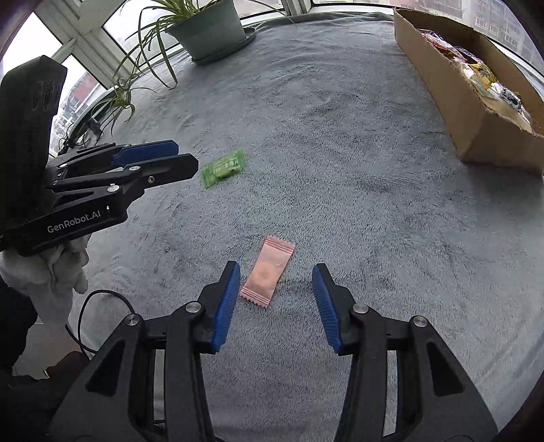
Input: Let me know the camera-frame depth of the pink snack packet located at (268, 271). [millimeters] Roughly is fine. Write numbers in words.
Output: One hundred forty-five millimetres
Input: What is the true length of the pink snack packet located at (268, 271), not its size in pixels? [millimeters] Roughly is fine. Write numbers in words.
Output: Fifty millimetres
